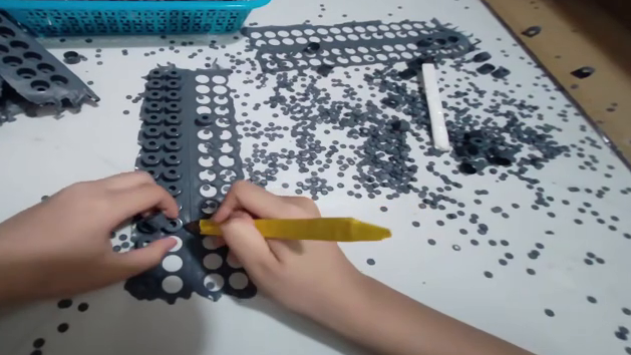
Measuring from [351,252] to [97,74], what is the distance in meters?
0.313

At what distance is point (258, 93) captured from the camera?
31.0 centimetres

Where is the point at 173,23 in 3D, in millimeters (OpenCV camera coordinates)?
(-140, -214, 278)

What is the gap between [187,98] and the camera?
275mm

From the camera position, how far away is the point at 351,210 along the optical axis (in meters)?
0.294

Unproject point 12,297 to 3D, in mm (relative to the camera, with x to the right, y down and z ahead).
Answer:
(-145, 82, 128)

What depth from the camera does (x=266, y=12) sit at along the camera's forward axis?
0.365 metres

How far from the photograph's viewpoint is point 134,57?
0.271 meters

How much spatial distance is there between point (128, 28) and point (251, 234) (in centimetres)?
30.1

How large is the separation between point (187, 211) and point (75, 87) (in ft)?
0.568

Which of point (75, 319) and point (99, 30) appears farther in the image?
point (99, 30)

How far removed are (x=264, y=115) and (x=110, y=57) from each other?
18.2 cm

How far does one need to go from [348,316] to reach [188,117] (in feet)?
0.731

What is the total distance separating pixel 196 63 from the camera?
29.7cm

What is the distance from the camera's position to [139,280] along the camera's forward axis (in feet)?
0.677

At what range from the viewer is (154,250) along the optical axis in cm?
18.5

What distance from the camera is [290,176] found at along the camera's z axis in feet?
0.936

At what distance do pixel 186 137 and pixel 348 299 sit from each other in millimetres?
192

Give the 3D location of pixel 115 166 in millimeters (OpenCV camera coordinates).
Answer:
(-162, -9, 226)
